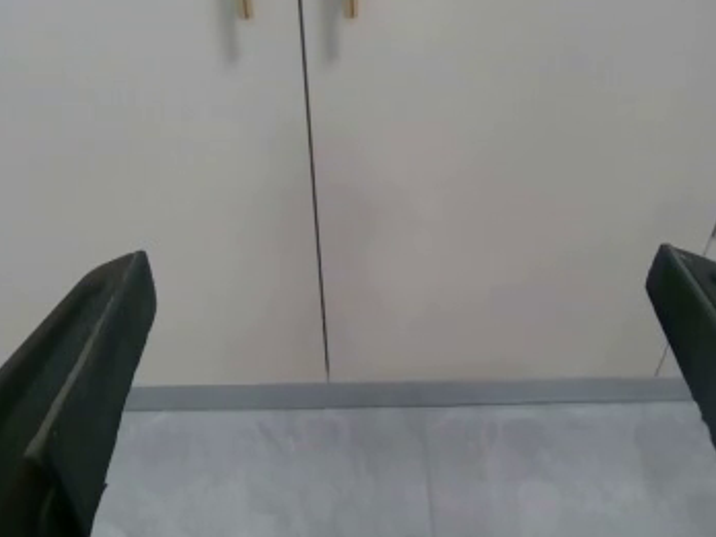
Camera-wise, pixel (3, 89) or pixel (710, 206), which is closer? Pixel (3, 89), by the look of it.
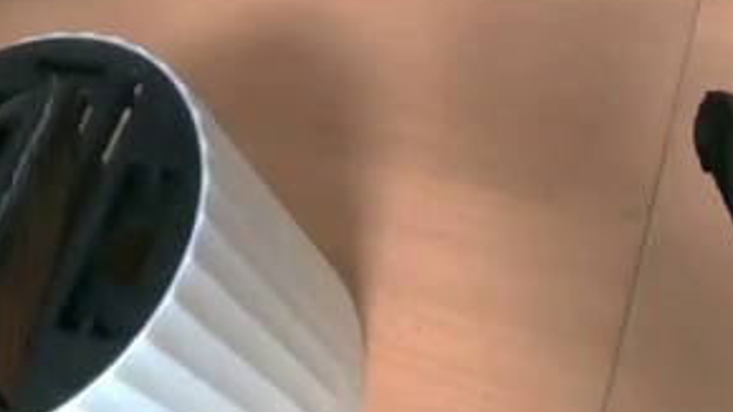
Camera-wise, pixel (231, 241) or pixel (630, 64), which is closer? Pixel (231, 241), by the look of it.
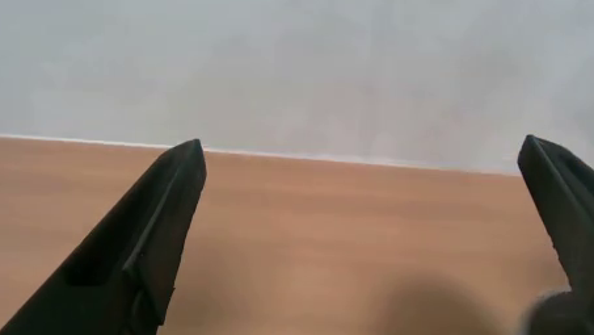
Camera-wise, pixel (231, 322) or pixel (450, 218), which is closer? Pixel (231, 322), by the look of it.
